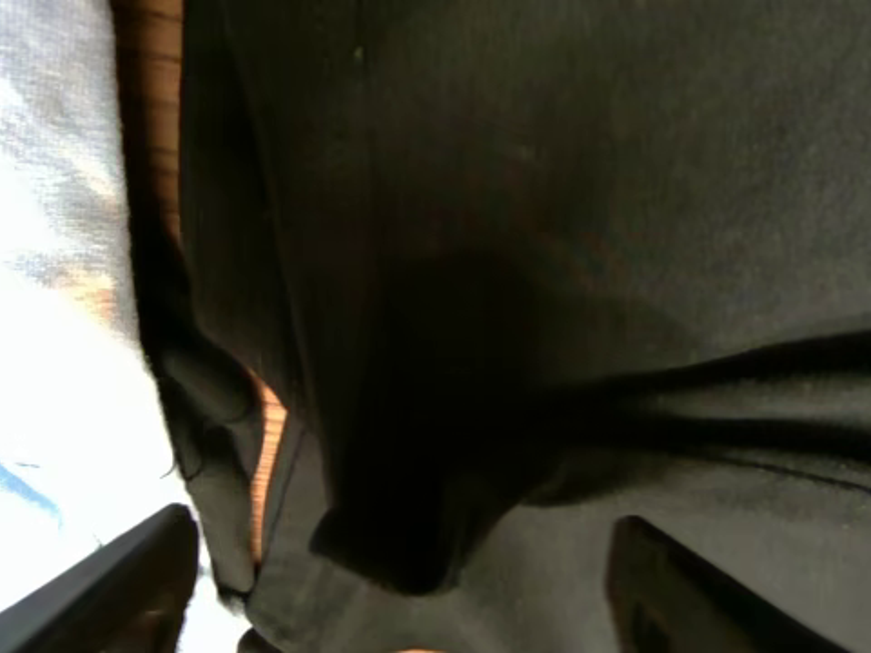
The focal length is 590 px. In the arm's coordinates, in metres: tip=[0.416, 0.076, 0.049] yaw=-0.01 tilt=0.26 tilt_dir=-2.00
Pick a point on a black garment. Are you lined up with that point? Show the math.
Black garment: at (585, 227)
Going straight down, the gripper lands at: (429, 342)
Offset right in the picture ≈ 0.029 m
Offset up in the picture ≈ 0.030 m
Picture right, in the arm's axes = (cos(yaw), sin(yaw)) = (cos(-0.01), sin(-0.01)) = (1.000, -0.010)
Picture up, in the arm's axes = (-sin(yaw), cos(yaw)) = (0.010, 1.000)
Move = offset right * picture right + offset up * picture up = 0.029 * (1.000, -0.010) + 0.030 * (0.010, 1.000) = (0.029, 0.030) m
Target = tip + move = (0.416, 0.076) + (0.029, 0.030) = (0.445, 0.106) m
Distance to move = sqrt(0.029^2 + 0.030^2) = 0.042 m
Lined up (within 0.02 m)? 0.042 >= 0.02, so no
